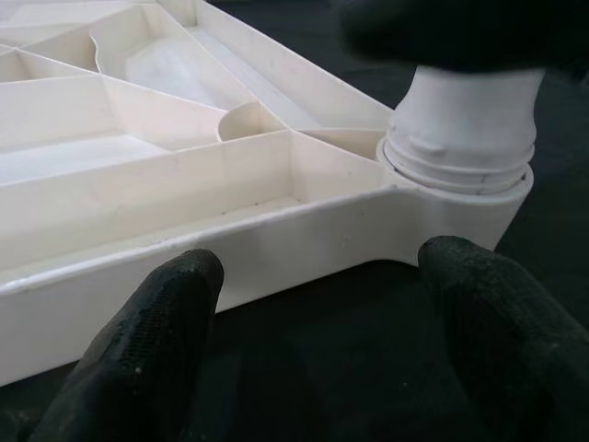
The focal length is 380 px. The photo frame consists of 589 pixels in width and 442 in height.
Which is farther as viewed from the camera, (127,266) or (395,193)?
(395,193)

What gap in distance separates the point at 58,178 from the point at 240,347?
8.4cm

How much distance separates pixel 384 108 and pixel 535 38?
0.109 m

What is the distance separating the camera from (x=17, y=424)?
10.3 centimetres

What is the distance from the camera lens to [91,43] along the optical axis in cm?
29.8

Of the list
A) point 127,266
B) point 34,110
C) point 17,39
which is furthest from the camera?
point 17,39

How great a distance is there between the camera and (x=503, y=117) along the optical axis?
113mm

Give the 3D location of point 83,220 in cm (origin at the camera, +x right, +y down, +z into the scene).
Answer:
(-7.9, -0.1, 13.5)

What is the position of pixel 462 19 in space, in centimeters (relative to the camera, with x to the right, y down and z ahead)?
(3.0, -3.8, 7.0)

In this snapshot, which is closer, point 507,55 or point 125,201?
point 507,55

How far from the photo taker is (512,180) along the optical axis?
0.407 ft

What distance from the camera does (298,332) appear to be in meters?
0.126

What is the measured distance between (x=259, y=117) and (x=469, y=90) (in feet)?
0.318

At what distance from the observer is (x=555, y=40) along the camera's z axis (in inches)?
2.68

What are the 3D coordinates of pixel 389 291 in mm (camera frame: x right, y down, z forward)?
(33, 26, 141)

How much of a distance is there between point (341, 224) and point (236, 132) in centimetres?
7.5

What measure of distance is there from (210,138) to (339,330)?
4.30 inches

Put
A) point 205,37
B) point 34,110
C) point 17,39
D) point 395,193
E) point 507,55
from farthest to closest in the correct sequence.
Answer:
point 205,37 > point 17,39 > point 34,110 > point 395,193 > point 507,55

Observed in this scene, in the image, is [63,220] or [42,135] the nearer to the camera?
[63,220]

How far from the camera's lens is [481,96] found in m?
0.111

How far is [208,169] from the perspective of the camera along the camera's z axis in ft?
0.480

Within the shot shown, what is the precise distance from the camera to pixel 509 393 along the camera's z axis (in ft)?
0.214

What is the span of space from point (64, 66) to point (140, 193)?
0.138m
